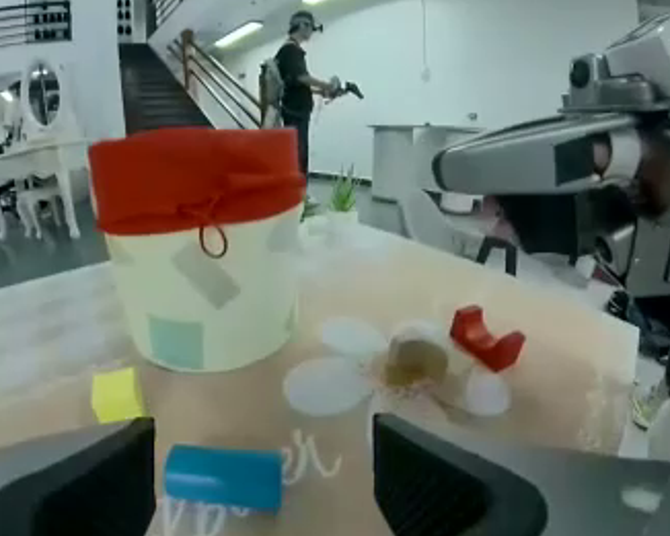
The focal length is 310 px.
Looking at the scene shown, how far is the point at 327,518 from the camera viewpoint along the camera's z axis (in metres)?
0.142

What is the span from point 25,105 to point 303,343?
3.342 m

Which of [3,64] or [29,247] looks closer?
[29,247]

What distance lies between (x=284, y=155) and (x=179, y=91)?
4932mm

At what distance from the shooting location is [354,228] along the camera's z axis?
61.2cm

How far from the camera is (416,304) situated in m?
0.360

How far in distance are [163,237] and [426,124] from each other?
3334mm

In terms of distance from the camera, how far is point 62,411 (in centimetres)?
16.5

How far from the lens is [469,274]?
44.8 centimetres

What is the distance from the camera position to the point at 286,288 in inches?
10.23

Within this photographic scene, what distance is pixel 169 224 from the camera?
0.176 m

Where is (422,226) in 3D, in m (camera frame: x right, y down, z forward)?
(0.266, -0.123, 0.947)

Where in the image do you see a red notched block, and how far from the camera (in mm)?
[490, 346], 268 mm

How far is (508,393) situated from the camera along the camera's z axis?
0.782ft

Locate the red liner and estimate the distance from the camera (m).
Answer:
(196, 181), 0.170 m

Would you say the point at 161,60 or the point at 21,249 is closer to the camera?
the point at 21,249

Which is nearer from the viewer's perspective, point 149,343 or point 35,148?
point 149,343

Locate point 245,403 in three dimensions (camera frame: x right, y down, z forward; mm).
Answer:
(-63, 101, 210)

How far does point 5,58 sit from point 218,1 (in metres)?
3.804
